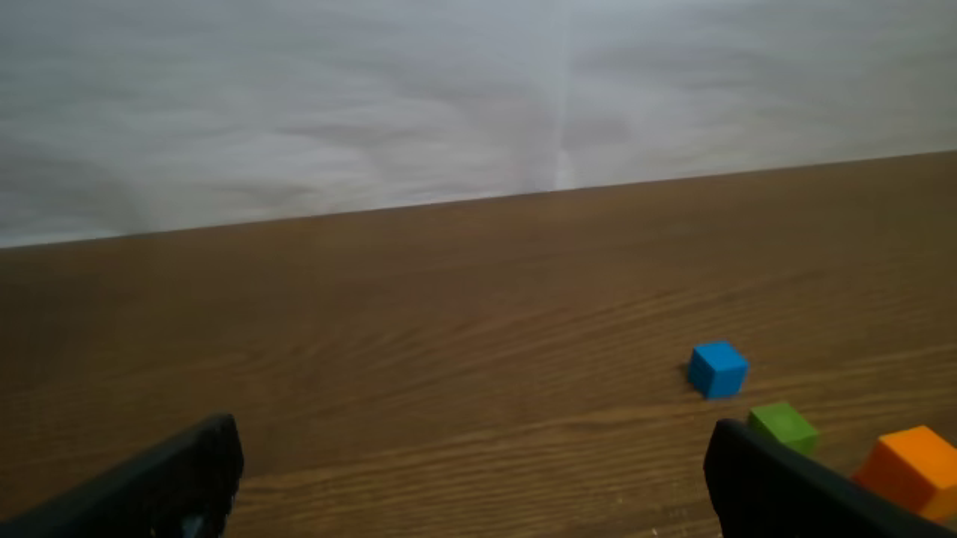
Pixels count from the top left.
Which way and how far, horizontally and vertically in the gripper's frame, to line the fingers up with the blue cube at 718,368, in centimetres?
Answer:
right by 15.6 cm, down by 13.0 cm
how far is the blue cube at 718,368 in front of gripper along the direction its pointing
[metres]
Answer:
about 0.200 m
